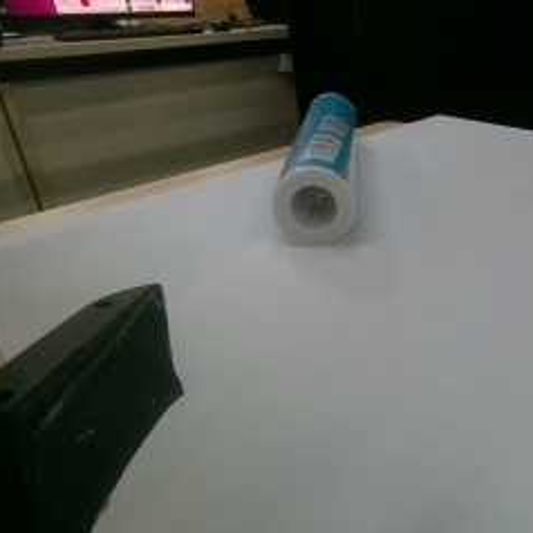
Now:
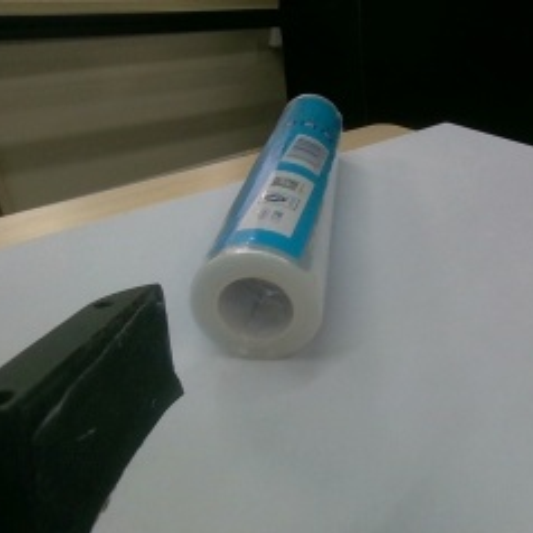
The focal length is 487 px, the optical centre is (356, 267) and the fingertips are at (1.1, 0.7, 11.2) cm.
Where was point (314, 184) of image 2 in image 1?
[342, 143]
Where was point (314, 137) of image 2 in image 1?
[338, 118]
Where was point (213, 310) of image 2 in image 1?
[287, 211]
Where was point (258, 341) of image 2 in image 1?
[315, 232]
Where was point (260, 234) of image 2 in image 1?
[314, 160]
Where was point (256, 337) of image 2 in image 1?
[314, 230]
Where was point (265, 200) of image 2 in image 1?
[312, 146]
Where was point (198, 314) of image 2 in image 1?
[276, 214]
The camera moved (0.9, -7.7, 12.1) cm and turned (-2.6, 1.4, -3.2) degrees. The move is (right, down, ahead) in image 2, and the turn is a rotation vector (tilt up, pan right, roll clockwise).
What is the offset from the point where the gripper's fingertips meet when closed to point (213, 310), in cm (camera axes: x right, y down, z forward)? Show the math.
In image 1: (287, 211)
Lens distortion: small
With the camera's turn undone = (287, 211) rotated by (2.6, -1.4, 3.2) degrees = (278, 184)
Shift in y = 184 - 310 = -126 px
Pixels from centre = 184 - 267 = -83 px
Depth = (focal length · move down - pixels from centre · move ahead) / shift = (487 · (-7.7) - (-83) · 12.1) / (-126) = (-3749.9 - (-1004.3)) / (-126) = -2745.6 / (-126) = 21.8 cm
Right of the camera = (x - centre x) · depth / focal length = (213 - 356) · 21.8 / 487 = -6.4 cm
Down from the camera = (y - centre y) · depth / focal length = (310 - 267) · 21.8 / 487 = 1.9 cm
From the fingertips = (right, down, depth) - fingertips = (-6.4, 1.9, 21.8) - (1.1, 0.7, 11.2) = (-7.5, 1.2, 10.6) cm
Between the fingers? no
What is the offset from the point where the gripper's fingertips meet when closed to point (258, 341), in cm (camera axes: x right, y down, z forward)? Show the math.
In image 1: (315, 232)
Lens distortion: small
With the camera's turn undone = (315, 232) rotated by (2.6, -1.4, 3.2) degrees = (305, 207)
Shift in y = 207 - 341 = -134 px
Pixels from centre = 207 - 267 = -60 px
Depth = (focal length · move down - pixels from centre · move ahead) / shift = (487 · (-7.7) - (-60) · 12.1) / (-134) = (-3749.9 - (-726)) / (-134) = -3023.9 / (-134) = 22.6 cm
Right of the camera = (x - centre x) · depth / focal length = (258 - 356) · 22.6 / 487 = -4.5 cm
Down from the camera = (y - centre y) · depth / focal length = (341 - 267) · 22.6 / 487 = 3.4 cm
From the fingertips = (right, down, depth) - fingertips = (-4.5, 3.4, 22.6) - (1.1, 0.7, 11.2) = (-5.6, 2.7, 11.4) cm
Between the fingers? no
